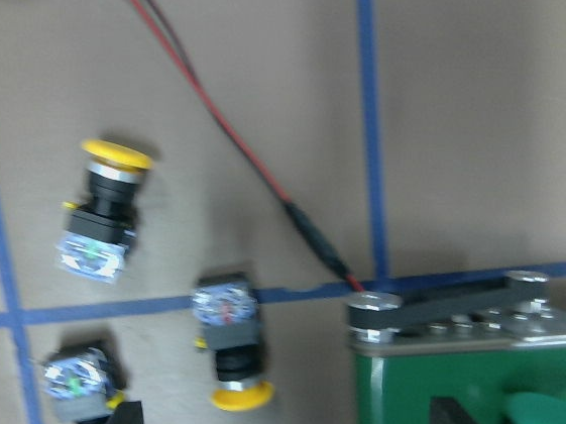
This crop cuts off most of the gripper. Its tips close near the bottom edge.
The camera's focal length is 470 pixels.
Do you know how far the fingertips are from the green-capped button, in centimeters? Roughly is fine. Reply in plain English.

roughly 17 cm

